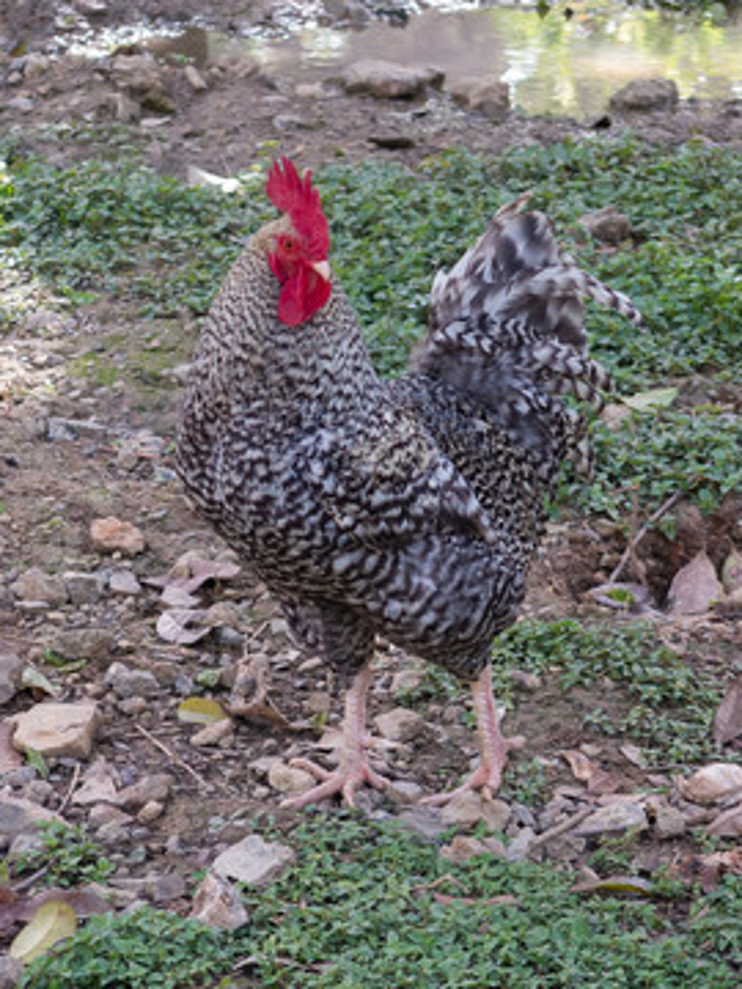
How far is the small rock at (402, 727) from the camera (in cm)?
519.9
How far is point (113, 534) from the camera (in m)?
5.883
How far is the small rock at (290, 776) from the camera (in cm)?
482.4
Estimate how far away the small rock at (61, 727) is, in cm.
479.3
